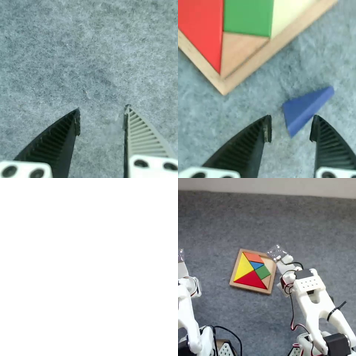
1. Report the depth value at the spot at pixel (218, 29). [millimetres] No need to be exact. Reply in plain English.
Looking through the camera, the spot at pixel (218, 29) is about 127 mm away.
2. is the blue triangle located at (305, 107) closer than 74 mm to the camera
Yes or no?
No
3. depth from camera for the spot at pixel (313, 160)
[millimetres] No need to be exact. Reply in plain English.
The spot at pixel (313, 160) lies at roughly 158 mm from the camera.
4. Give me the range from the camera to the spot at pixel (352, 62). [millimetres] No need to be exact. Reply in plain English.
The spot at pixel (352, 62) sits 140 mm from the camera.
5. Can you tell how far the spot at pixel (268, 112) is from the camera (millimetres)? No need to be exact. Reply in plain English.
Looking through the camera, the spot at pixel (268, 112) is about 149 mm away.
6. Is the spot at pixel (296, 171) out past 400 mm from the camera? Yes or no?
No
